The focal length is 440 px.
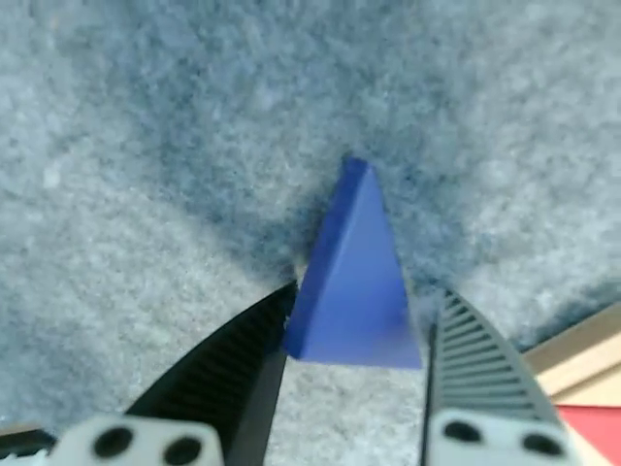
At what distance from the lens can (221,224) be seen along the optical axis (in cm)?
12.6

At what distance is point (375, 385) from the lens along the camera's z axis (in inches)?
5.66

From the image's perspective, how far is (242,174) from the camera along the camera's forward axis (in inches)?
4.66

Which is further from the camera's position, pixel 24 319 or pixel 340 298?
pixel 24 319

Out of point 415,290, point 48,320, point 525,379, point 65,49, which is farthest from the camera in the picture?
point 48,320

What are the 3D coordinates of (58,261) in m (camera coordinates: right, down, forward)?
(-0.079, 0.009, 0.138)

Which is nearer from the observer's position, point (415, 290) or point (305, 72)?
point (305, 72)

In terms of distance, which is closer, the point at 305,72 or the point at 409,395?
the point at 305,72

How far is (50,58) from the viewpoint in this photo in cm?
11.0

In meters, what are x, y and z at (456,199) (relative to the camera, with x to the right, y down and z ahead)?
(0.038, -0.009, 0.115)

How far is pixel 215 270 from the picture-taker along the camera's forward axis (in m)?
0.13

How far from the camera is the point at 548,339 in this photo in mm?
132

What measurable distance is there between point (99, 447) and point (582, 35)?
125 millimetres

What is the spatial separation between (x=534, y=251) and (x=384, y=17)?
0.237 feet

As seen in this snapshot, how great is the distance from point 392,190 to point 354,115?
2.2cm

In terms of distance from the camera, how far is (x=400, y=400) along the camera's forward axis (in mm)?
145

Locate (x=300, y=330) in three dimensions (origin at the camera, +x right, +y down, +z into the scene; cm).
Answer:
(-0.3, 2.7, 11.9)

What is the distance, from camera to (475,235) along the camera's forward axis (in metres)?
0.12

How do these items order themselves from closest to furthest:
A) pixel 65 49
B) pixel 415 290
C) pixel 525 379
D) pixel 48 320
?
pixel 525 379
pixel 65 49
pixel 415 290
pixel 48 320

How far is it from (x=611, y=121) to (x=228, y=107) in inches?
3.61

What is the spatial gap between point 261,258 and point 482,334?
6.3 centimetres

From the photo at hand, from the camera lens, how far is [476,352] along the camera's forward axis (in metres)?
0.10

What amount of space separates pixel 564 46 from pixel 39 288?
0.535ft
